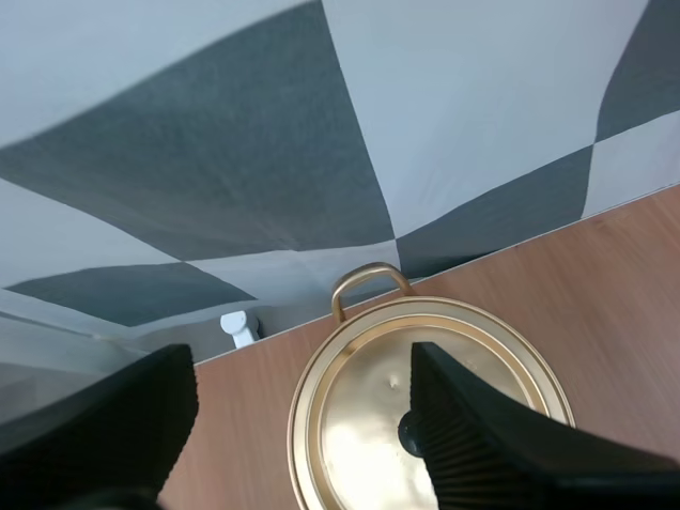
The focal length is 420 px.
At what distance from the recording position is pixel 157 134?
0.20m

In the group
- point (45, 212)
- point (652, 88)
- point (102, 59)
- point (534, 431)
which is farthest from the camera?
point (652, 88)

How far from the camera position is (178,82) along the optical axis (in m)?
0.18

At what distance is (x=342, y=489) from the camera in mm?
256

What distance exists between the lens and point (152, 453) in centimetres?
9.8

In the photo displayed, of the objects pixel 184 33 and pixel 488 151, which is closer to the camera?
pixel 184 33

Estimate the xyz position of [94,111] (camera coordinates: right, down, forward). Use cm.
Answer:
(-10.4, -6.1, 17.6)

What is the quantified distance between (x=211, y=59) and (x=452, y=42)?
11.4 cm

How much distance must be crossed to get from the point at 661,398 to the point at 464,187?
8.18 inches

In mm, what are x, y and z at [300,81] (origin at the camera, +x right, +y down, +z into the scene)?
(-19, -82, 197)

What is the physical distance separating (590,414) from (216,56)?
33.2 centimetres

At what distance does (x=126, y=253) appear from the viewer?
29.4 centimetres

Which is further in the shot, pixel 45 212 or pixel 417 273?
pixel 417 273

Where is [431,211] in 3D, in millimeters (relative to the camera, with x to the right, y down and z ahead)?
(64, -31, 291)

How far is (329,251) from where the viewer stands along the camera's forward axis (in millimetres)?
306

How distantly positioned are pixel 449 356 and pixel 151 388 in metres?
0.07

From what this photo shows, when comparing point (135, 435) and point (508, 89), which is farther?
point (508, 89)

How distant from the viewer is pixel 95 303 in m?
0.38

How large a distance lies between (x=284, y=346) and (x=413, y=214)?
16.6 cm

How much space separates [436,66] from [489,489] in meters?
0.20

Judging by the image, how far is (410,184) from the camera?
267 mm

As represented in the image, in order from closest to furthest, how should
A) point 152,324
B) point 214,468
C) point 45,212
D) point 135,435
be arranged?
point 135,435, point 45,212, point 214,468, point 152,324

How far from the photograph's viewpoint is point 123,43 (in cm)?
16.0
